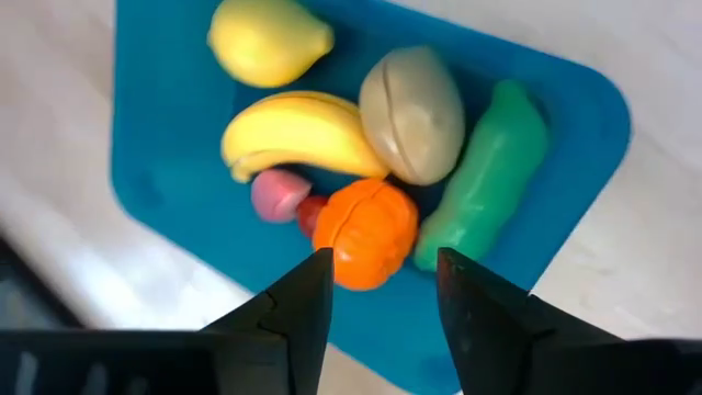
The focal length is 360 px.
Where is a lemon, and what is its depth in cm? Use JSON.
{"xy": [269, 41], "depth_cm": 14.9}
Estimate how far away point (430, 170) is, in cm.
13.7
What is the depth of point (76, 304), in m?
0.370
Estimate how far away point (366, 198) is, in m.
0.153
